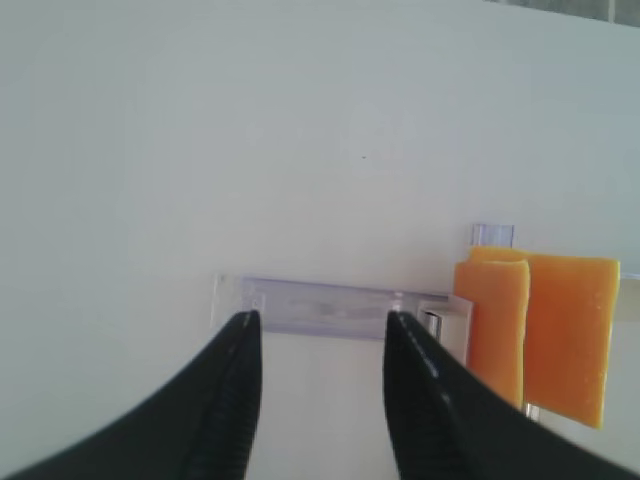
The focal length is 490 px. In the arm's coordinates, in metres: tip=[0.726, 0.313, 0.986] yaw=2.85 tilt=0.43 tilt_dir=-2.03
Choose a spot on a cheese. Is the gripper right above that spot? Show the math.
Cheese: pixel (495, 324)
Where the gripper would land: (296, 277)
Offset right in the picture: about 0.101 m
Offset up in the picture: about -0.020 m
Picture right, in the arm's axes = (cos(yaw), sin(yaw)) = (cos(2.85), sin(2.85)) = (-0.958, 0.287)
Picture up, in the arm's axes = (-sin(yaw), cos(yaw)) = (-0.287, -0.958)
Move = offset right * picture right + offset up * picture up = 0.101 * (-0.958, 0.287) + (-0.020) * (-0.287, -0.958) = (-0.091, 0.048) m
Target = tip + move = (0.726, 0.313) + (-0.091, 0.048) = (0.635, 0.361) m
Distance to move = sqrt((-0.091)^2 + 0.048^2) = 0.103 m
Lined up (within 0.02 m)? 0.103 >= 0.02, so no
